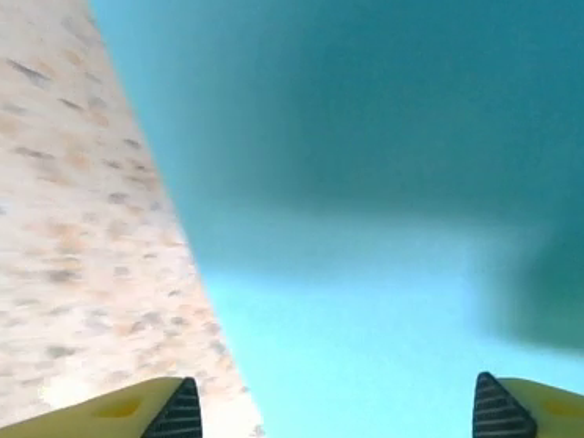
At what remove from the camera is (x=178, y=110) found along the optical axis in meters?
0.104

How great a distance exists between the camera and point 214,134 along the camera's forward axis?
0.104 metres

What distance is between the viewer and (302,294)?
0.375ft

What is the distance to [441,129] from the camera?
91 millimetres

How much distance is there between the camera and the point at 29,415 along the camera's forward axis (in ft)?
0.527

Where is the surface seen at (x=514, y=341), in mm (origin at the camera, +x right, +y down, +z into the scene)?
(38, 21, 104)

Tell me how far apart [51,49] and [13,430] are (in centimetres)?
6.3

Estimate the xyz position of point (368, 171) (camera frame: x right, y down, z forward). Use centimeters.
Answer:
(1.2, -0.8, 9.8)

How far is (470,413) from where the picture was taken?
0.115 meters

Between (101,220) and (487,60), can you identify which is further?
(101,220)

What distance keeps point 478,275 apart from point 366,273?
0.019 meters

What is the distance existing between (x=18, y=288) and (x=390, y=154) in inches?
3.56

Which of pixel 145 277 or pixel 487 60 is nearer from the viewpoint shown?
pixel 487 60

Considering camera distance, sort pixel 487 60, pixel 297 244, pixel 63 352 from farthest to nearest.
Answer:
pixel 63 352 → pixel 297 244 → pixel 487 60

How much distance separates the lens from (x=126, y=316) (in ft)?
0.433

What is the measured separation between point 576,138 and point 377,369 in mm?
57

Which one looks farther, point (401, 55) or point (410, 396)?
point (410, 396)

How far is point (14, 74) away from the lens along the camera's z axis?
111 mm

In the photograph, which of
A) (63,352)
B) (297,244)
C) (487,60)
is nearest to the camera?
(487,60)

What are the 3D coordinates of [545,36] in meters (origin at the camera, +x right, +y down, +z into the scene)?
(0.034, -0.025, 0.080)

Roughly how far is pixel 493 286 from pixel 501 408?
0.025 m

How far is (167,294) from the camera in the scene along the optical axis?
4.93 inches

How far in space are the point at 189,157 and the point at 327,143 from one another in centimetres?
2.6
